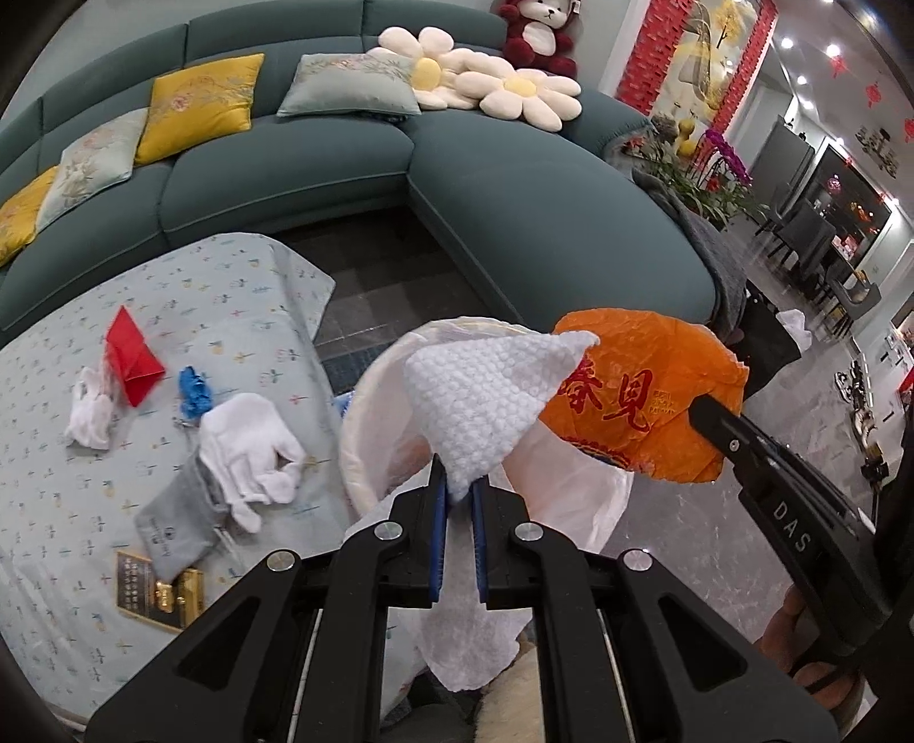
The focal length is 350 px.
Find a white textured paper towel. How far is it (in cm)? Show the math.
Location: (486, 400)
Opposite edges: (434, 346), (531, 424)
Size in pixels = sqrt((531 - 434)**2 + (424 - 346)**2) = 124 px
Physical size ~ 4.3 cm
Distance = focal length * physical size / size in pixels = 350 * 4.3 / 124 = 12.1 cm
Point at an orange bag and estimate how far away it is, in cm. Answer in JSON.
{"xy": [645, 400], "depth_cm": 16.5}
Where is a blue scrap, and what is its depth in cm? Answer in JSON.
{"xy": [191, 389], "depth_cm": 25.0}
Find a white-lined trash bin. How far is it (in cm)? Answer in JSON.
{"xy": [365, 412], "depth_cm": 26.5}
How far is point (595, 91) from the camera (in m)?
1.080
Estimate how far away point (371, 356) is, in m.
0.860
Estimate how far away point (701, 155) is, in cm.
168.7
